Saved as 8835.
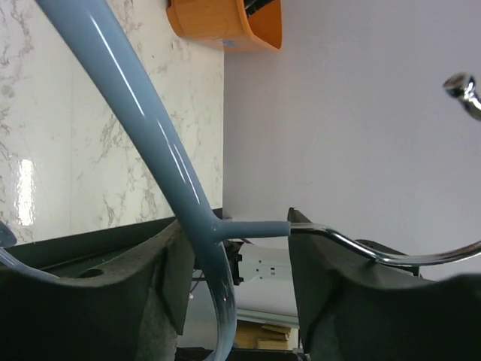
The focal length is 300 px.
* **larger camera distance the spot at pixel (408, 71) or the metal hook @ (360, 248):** spot at pixel (408, 71)
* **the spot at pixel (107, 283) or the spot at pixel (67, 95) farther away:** spot at pixel (67, 95)
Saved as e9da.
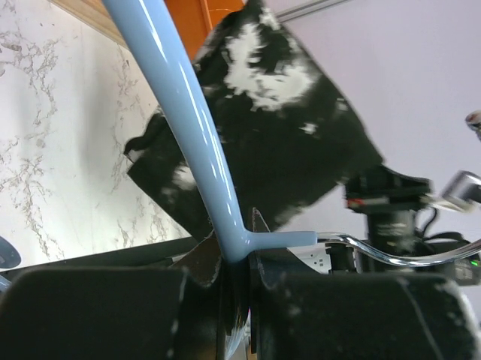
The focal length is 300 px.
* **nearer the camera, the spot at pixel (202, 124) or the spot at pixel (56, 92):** spot at pixel (202, 124)
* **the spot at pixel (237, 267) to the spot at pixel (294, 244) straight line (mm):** 28
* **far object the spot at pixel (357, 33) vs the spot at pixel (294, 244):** spot at pixel (357, 33)
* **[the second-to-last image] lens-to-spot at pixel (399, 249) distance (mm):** 782
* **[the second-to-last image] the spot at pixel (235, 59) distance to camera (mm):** 907
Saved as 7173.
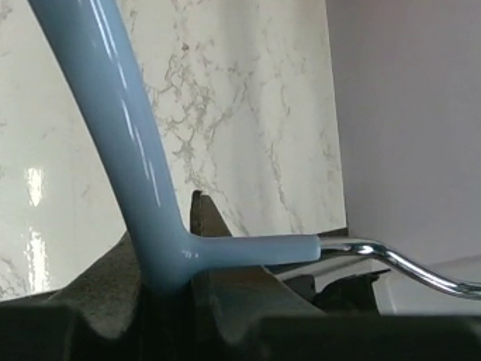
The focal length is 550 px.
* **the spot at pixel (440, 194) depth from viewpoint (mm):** 844
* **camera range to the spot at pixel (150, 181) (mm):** 80
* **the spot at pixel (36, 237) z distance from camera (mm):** 428
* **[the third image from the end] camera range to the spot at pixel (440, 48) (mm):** 749
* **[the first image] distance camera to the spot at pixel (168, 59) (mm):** 606
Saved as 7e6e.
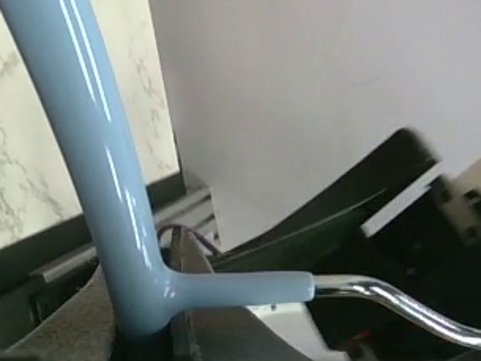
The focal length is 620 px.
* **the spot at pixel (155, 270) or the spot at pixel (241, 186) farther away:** spot at pixel (241, 186)
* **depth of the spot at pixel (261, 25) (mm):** 802
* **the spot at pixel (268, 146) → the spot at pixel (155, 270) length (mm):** 754
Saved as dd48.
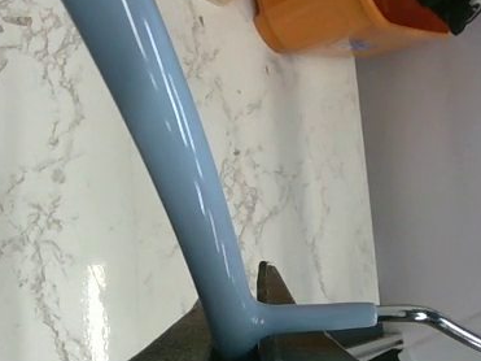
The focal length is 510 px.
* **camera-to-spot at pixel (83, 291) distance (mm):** 436
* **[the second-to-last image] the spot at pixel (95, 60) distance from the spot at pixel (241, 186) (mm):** 797
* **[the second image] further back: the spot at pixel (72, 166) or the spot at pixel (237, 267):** spot at pixel (72, 166)
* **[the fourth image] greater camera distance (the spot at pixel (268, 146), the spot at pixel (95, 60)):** spot at pixel (268, 146)
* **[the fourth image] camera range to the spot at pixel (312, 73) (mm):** 796
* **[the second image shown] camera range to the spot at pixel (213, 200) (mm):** 80
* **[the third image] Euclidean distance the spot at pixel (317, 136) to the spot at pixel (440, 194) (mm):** 201
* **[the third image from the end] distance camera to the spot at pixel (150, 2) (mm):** 552
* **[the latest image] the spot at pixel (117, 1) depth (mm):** 61
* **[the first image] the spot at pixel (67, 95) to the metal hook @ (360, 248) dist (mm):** 418
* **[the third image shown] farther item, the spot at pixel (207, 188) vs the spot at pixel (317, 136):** spot at pixel (317, 136)
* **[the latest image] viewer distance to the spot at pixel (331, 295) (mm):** 741
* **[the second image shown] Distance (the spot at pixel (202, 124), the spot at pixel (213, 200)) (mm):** 22
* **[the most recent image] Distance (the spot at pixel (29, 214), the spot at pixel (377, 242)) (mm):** 658
